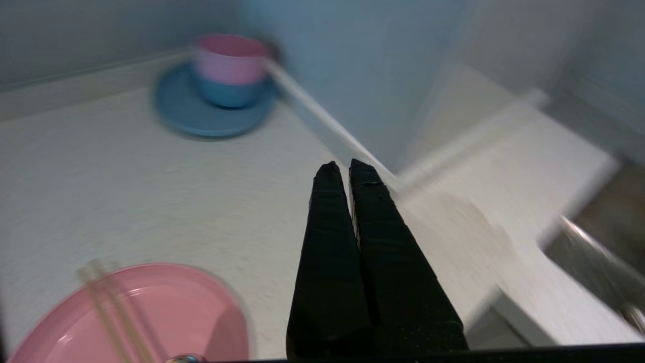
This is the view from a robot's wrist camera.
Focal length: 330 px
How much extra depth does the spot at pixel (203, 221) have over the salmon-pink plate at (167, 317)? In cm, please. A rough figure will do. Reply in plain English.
By about 9 cm.

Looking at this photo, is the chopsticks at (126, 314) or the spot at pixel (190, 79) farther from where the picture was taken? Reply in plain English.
Farther: the spot at pixel (190, 79)

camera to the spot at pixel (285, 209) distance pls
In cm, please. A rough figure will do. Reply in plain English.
About 46 cm from the camera.

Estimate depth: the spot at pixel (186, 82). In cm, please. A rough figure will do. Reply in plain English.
Close to 58 cm.

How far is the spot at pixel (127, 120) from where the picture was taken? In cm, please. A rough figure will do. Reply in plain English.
About 53 cm.

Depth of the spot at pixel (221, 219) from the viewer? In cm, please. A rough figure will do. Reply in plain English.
Close to 43 cm.

